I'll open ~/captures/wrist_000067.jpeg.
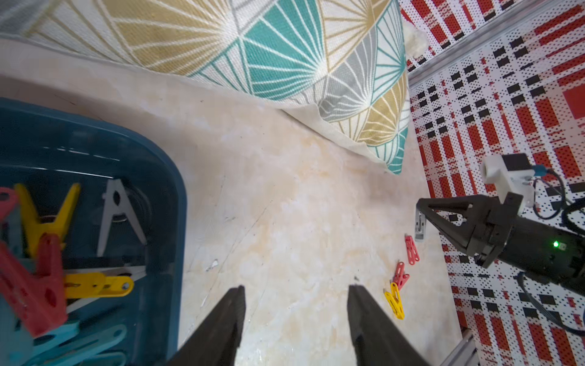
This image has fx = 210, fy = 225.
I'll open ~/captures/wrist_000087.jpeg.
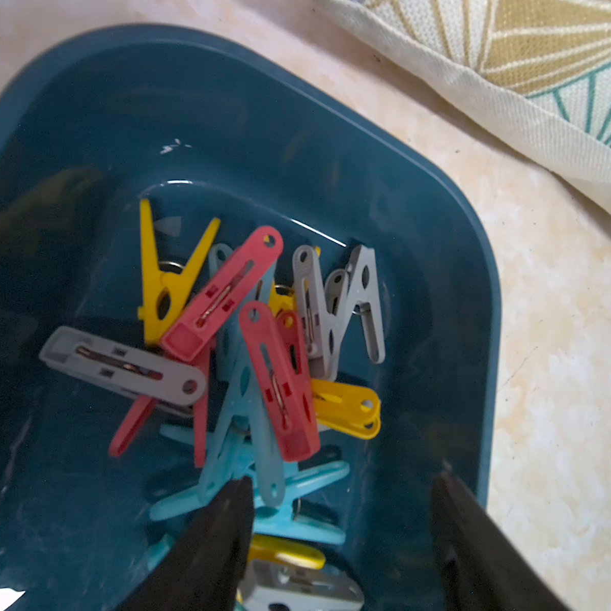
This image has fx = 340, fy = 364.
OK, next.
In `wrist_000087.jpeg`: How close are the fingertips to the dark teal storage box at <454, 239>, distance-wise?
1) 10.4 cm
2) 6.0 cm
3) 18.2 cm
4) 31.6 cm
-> 1
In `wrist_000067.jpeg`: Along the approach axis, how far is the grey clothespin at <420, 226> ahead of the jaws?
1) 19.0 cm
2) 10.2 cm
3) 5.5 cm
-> 1
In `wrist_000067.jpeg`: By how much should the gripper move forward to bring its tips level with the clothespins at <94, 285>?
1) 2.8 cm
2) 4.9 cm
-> 1
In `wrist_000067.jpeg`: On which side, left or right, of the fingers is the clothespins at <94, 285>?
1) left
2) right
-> 1
